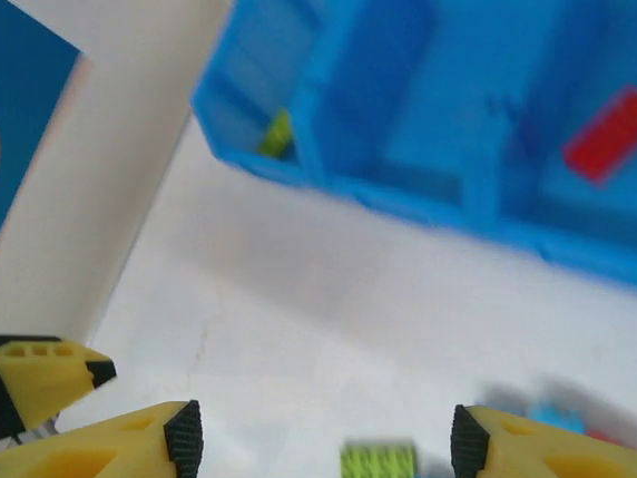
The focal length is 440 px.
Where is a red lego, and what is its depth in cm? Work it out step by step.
Pixel: (615, 134)
Opposite edges: (597, 114), (632, 153)
Size in the image = √((632 − 597)² + (153 − 114)²) = 52 px
Physical size ≈ 3.9 cm
Distance from the camera = focal length × physical size / size in the image = 440 × 3.9 / 52 = 33.0 cm
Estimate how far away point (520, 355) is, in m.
0.326
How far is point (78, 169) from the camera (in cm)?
60.0
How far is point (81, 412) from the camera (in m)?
0.570
